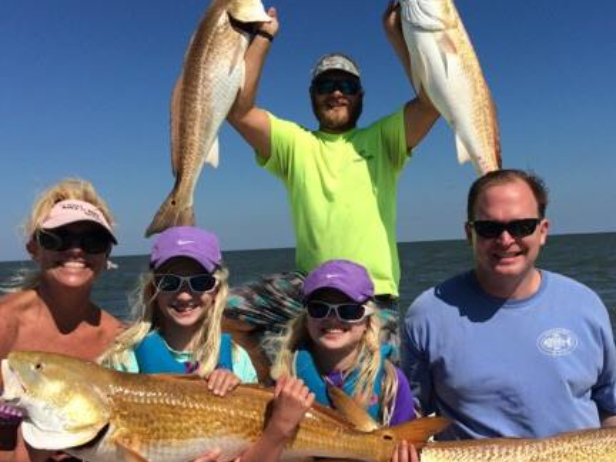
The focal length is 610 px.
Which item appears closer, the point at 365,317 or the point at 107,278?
the point at 365,317

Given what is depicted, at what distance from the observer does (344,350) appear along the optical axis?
3307 mm

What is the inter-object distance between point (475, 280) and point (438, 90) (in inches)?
57.5

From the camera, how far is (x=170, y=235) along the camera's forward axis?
11.0 ft

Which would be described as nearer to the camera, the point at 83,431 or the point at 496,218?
the point at 83,431

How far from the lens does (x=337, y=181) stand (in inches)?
163

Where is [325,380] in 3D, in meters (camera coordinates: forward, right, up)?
(3.28, 0.10, -0.82)

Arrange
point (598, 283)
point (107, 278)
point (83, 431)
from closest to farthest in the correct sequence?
point (83, 431) → point (598, 283) → point (107, 278)

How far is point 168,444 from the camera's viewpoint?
8.86 ft

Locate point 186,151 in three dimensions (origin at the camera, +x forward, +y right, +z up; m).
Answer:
(4.28, -0.84, 0.54)

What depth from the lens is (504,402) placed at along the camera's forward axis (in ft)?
10.3

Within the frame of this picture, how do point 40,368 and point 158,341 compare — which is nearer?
point 40,368

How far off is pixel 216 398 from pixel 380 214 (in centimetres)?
187

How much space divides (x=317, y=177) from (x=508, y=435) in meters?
2.07

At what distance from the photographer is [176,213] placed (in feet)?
13.3

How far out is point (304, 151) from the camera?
426cm

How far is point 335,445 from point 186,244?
1.31 metres

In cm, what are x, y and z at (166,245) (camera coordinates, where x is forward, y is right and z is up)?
(330, -76, -8)

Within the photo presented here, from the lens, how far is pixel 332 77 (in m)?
4.28

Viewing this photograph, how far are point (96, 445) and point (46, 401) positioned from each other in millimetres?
284

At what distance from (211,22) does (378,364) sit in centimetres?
254

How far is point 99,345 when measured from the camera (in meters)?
3.43

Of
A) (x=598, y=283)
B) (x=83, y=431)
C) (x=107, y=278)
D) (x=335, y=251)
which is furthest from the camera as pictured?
(x=107, y=278)
